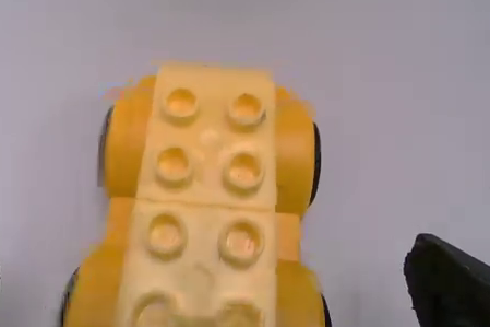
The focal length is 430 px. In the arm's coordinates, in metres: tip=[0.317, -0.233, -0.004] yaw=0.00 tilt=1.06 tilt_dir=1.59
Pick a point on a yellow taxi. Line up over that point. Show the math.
Yellow taxi: at (207, 166)
Where the gripper would land: (197, 258)
Error right in the picture ≈ 0.003 m
Error up in the picture ≈ 0.019 m
Picture right, in the arm's axes = (cos(yaw), sin(yaw)) = (cos(0.00), sin(0.00)) = (1.000, 0.000)
Picture up, in the arm's axes = (-sin(yaw), cos(yaw)) = (0.000, 1.000)
Move = error right × picture right + error up × picture up = 0.003 × (1.000, 0.000) + 0.019 × (0.000, 1.000) = (0.003, 0.019) m
New position = tip + move = (0.317, -0.233) + (0.003, 0.019) = (0.320, -0.214) m
Distance to move = √(0.003² + 0.019²) = 0.019 m
Lined up to begin with (within 0.02 m)? 0.019 < 0.02, so yes
